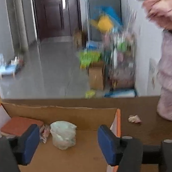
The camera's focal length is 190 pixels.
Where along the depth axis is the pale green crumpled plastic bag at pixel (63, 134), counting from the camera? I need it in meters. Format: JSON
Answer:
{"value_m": 0.424}
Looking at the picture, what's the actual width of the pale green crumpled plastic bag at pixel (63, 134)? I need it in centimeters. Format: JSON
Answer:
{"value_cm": 5.7}
